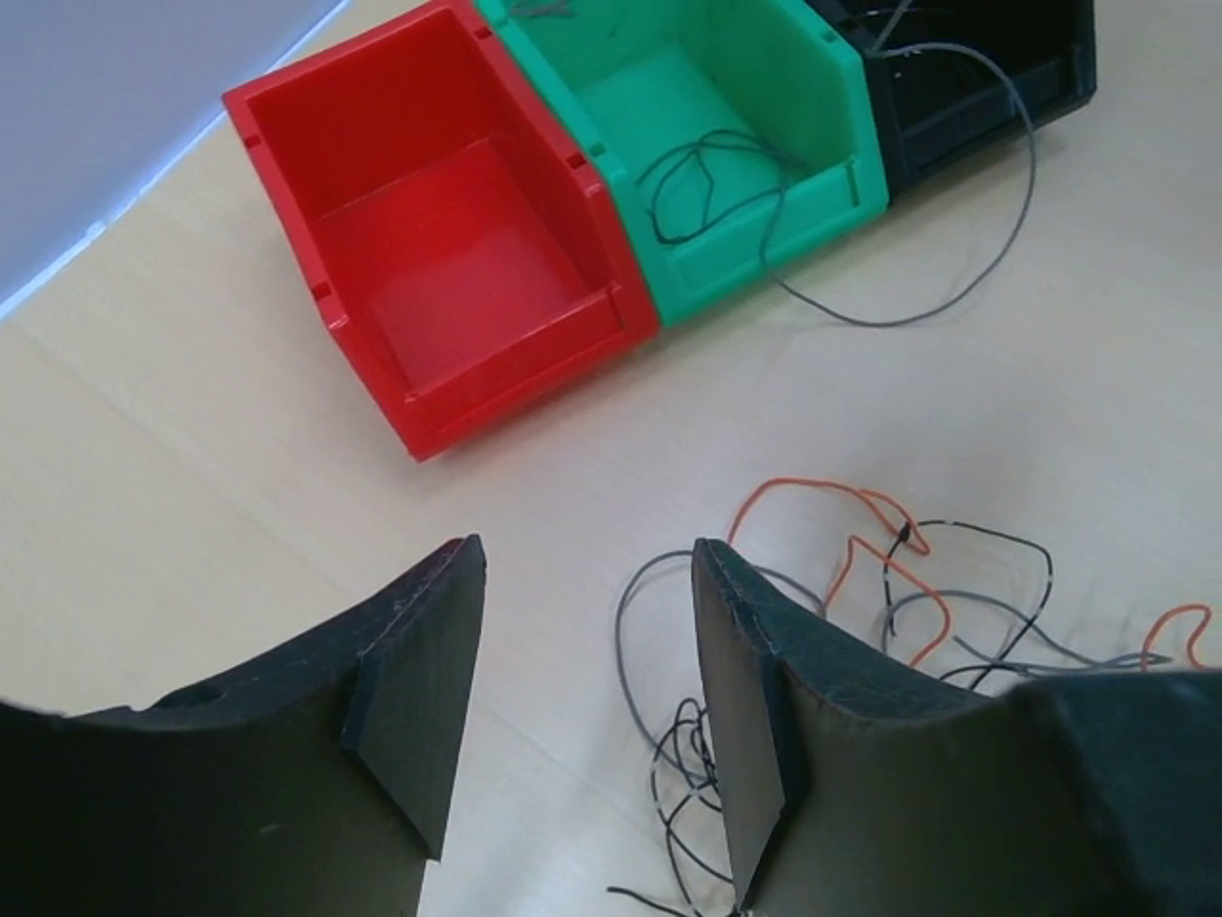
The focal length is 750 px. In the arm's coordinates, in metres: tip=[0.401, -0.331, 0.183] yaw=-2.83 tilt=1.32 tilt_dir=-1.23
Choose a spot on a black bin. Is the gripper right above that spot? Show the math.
Black bin: at (944, 109)
Where the gripper would land: (644, 680)
Offset right in the picture ≈ 0.146 m
Offset up in the picture ≈ 0.240 m
Picture right, in the arm's axes = (cos(yaw), sin(yaw)) = (cos(-2.83), sin(-2.83)) = (-0.952, -0.307)
Picture up, in the arm's axes = (-sin(yaw), cos(yaw)) = (0.307, -0.952)
Move = offset right × picture right + offset up × picture up = 0.146 × (-0.952, -0.307) + 0.240 × (0.307, -0.952) = (-0.065, -0.273) m
New position = tip + move = (0.401, -0.331) + (-0.065, -0.273) = (0.336, -0.604) m
Length of the move = √((-0.065)² + (-0.273)²) = 0.281 m
Lined up (within 0.02 m)? 0.281 ≥ 0.02, so no
